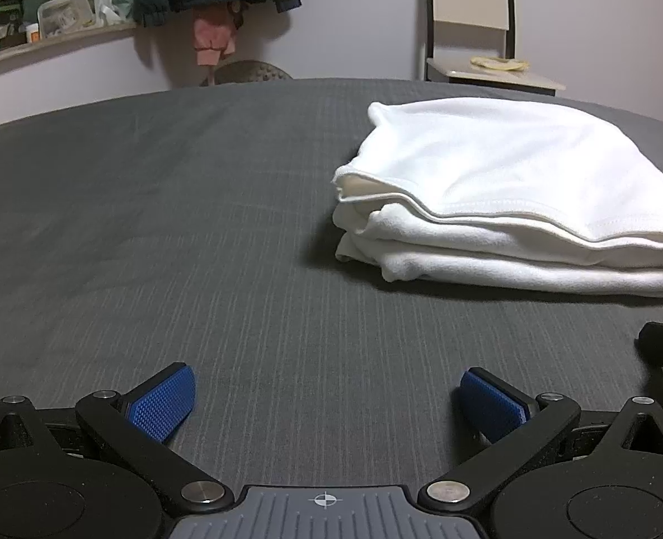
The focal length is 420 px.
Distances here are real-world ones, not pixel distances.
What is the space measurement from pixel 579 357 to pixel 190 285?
164 millimetres

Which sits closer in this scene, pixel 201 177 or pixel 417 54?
pixel 201 177

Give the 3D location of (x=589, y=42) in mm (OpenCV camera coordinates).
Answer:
(1125, -988, 1371)

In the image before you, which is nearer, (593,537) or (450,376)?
(593,537)

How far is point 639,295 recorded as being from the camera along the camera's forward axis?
0.519 feet

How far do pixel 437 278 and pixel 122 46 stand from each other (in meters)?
1.317

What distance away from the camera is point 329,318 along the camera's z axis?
6.35 inches

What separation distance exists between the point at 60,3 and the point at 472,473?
142.9 centimetres

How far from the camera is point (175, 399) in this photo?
0.113 m

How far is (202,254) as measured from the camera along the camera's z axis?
201 millimetres

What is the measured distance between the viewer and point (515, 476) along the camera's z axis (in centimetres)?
6.7

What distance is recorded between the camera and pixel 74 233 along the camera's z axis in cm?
22.4

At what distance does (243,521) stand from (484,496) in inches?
1.57

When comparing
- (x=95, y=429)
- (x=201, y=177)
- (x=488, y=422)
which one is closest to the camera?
(x=95, y=429)

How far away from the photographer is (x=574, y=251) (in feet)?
0.477

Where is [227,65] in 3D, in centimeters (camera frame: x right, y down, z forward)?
(-39.3, -77.9, 143.2)

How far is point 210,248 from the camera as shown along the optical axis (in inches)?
8.04

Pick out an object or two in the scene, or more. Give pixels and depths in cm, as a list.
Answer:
- grey bedsheet [158,247]: 20.6 cm
